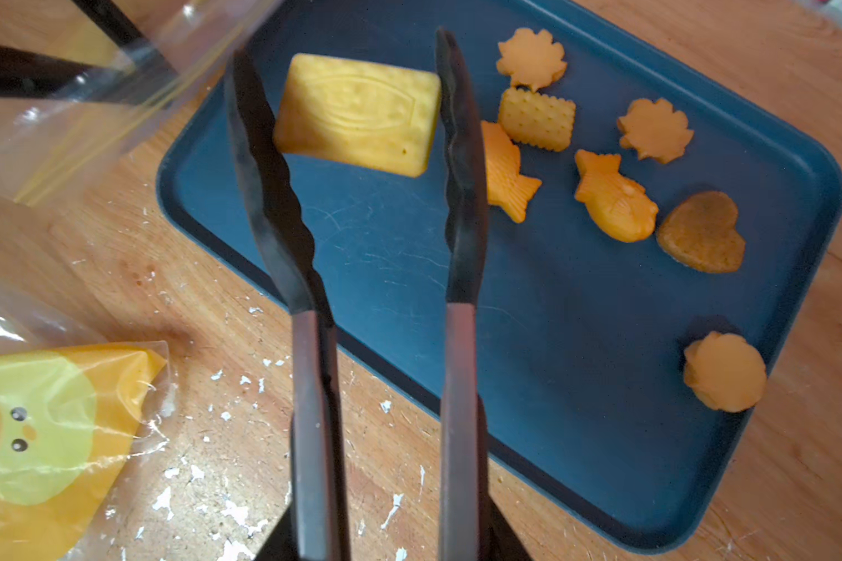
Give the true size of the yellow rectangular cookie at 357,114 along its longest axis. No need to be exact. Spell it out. Two inches
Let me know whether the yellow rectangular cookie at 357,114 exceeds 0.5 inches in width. Yep
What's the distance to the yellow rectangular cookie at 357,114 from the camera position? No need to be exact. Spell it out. Five inches
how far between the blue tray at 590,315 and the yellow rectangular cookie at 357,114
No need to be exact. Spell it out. Eight inches
